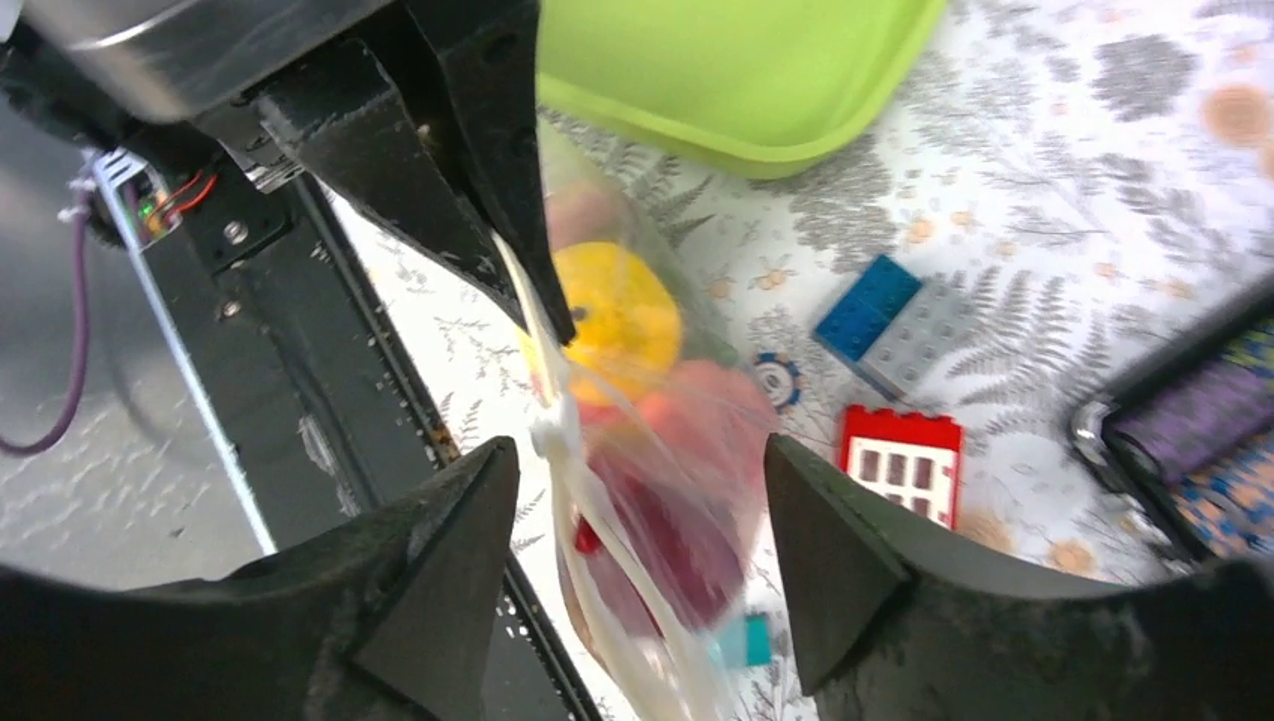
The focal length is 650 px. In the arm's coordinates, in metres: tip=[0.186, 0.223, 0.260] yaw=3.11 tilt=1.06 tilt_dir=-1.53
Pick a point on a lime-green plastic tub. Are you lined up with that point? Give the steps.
Lime-green plastic tub: pixel (745, 83)
Where the gripper would land if it went straight down: (699, 471)
Gap right in the image ≈ 0.035 m
Gap up in the image ≈ 0.256 m
Image right, in the arm's axes = (cos(yaw), sin(yaw)) = (cos(3.11), sin(3.11)) = (-1.000, 0.032)
Image up, in the arm's axes = (-sin(yaw), cos(yaw)) = (-0.032, -1.000)
Move = gap right × image right + gap up × image up = 0.035 × (-1.000, 0.032) + 0.256 × (-0.032, -1.000) = (-0.043, -0.255) m
New position = tip + move = (0.186, 0.223) + (-0.043, -0.255) = (0.143, -0.032) m
Distance to move = √((-0.043)² + (-0.255)²) = 0.259 m
Lined up (within 0.02 m)? 0.259 ≥ 0.02, so no
